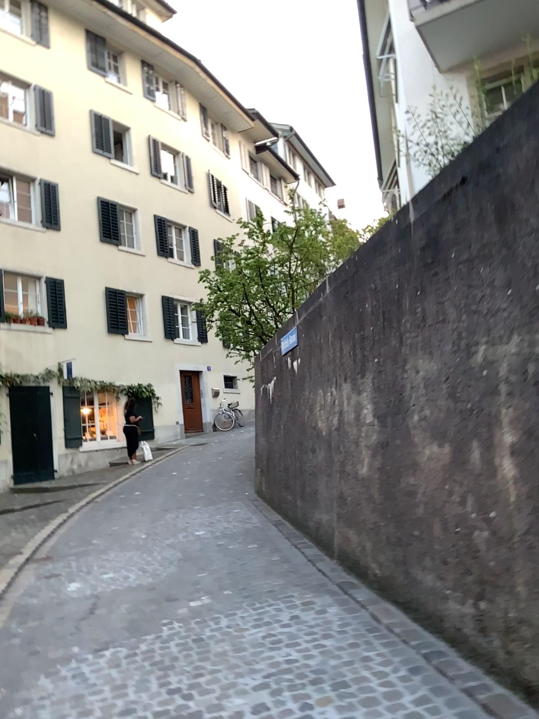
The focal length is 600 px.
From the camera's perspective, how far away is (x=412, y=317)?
12.1 feet

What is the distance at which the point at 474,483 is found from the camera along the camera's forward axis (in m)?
2.96

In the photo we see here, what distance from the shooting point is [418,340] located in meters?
3.60

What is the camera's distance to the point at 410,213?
3.74 meters

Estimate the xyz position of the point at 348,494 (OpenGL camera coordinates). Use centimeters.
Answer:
(63, -113, -473)

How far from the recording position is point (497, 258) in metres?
2.80

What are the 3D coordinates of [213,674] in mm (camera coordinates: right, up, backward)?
(-292, -1713, -3178)

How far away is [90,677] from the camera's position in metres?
3.34

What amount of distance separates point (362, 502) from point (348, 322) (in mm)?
1414

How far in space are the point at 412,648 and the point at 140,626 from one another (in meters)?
1.84

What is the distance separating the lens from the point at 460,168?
122 inches

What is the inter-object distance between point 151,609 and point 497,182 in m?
3.60

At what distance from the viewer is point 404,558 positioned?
12.2 feet

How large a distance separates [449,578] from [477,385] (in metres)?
1.06

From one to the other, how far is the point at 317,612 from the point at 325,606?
10 cm

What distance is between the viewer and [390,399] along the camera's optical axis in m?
3.99

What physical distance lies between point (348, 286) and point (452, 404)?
6.20 ft

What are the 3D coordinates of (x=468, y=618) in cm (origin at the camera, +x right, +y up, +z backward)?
(99, -131, -295)
